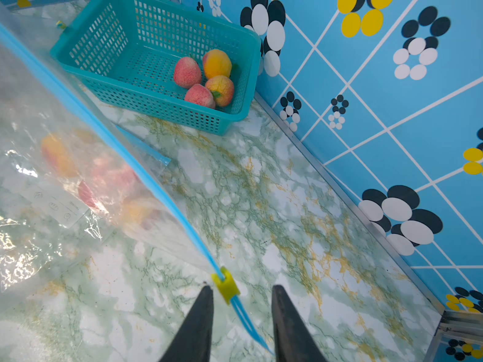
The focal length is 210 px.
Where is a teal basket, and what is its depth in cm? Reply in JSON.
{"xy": [124, 42], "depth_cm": 50.5}
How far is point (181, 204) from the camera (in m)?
0.399
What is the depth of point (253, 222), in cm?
42.0
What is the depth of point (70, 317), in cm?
29.8
